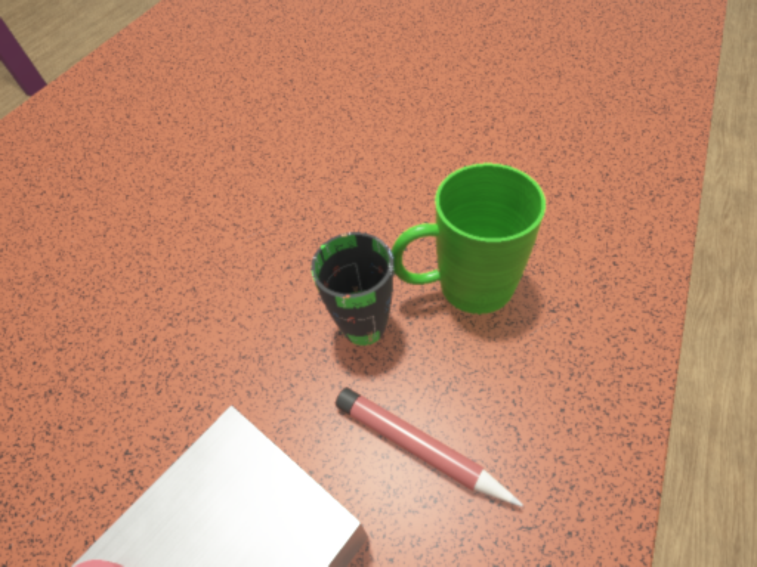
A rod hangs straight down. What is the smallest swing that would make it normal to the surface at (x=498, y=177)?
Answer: About 89°
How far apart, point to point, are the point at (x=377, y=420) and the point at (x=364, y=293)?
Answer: About 3.8in
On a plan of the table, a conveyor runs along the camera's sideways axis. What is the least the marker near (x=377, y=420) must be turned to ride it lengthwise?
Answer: About 33°
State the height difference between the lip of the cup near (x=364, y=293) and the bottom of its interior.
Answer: About 3.3in
